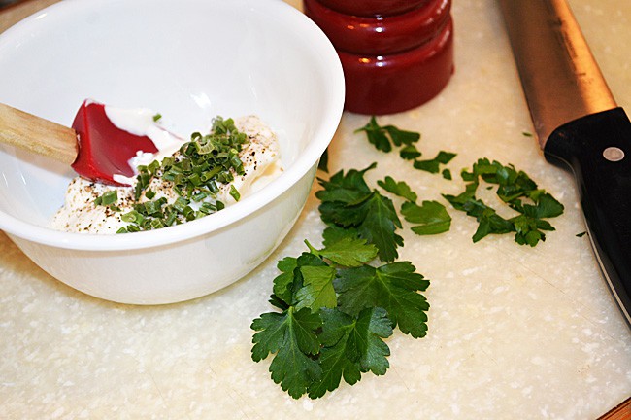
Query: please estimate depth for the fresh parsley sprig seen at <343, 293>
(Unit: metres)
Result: about 0.537 metres
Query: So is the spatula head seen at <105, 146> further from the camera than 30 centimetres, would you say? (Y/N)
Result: Y
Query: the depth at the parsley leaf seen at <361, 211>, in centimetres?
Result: about 57.3 centimetres
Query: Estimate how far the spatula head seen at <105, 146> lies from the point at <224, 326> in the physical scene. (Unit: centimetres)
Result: about 10.6 centimetres
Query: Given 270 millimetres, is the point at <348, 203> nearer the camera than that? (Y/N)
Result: N
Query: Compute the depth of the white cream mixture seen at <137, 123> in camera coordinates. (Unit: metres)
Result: about 0.597 metres
